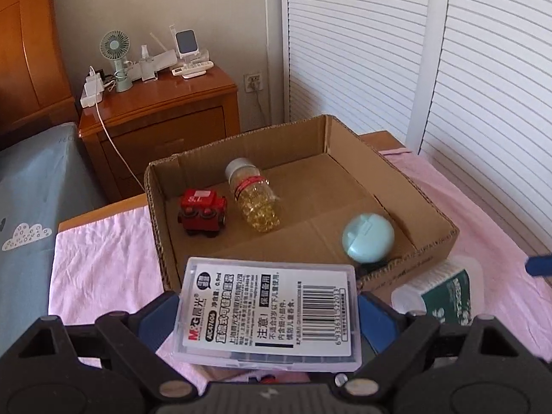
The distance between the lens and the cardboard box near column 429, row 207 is 27.9 centimeters.
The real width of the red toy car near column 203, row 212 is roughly 5.1 centimeters.
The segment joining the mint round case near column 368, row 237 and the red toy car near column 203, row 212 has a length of 17.2 centimeters.
